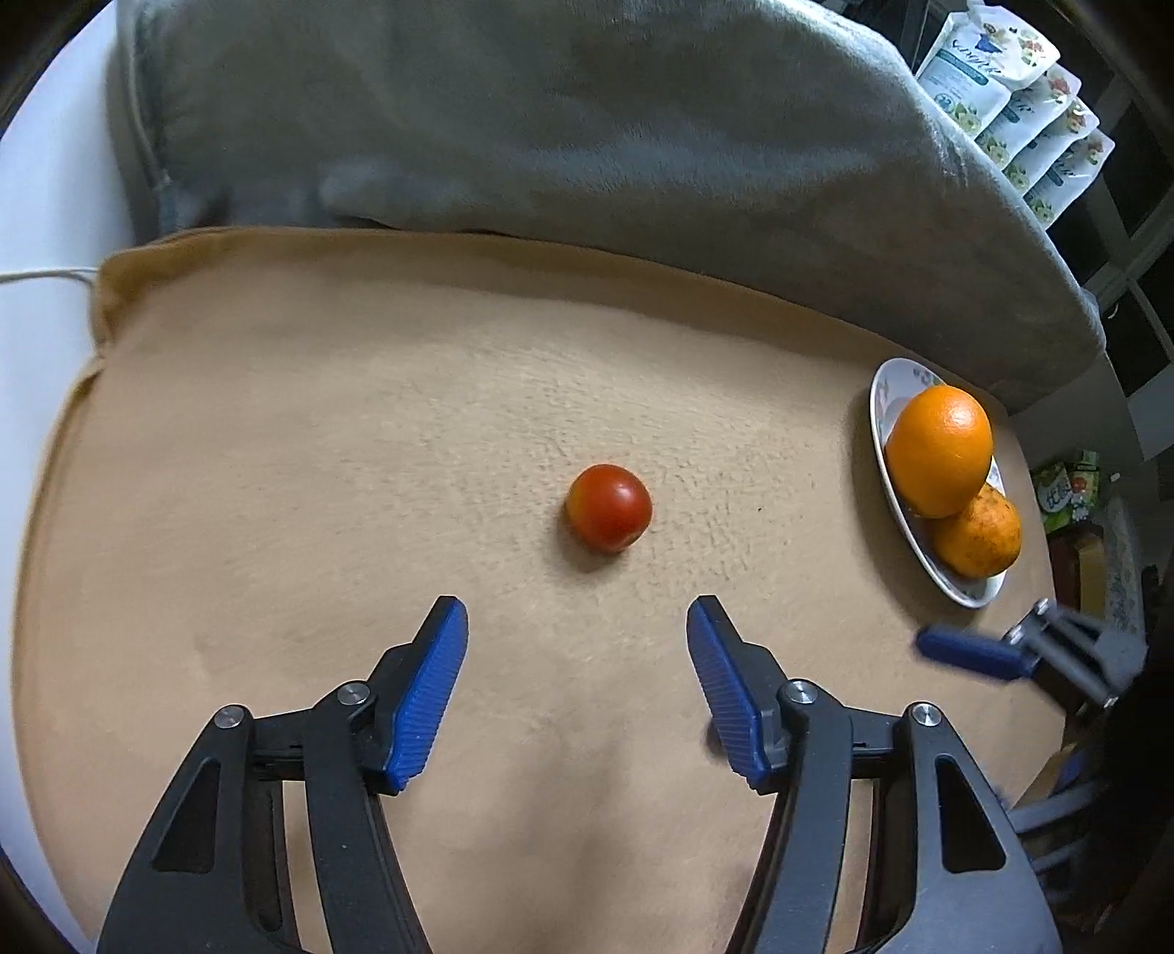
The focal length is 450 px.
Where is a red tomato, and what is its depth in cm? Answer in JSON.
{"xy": [607, 507], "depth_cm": 16.2}
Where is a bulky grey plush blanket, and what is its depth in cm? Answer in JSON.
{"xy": [588, 125], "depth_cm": 14.9}
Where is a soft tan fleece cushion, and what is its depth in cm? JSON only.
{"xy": [294, 456], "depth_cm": 16.2}
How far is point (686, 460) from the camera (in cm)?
20.6
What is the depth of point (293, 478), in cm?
15.9
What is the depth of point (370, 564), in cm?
15.6
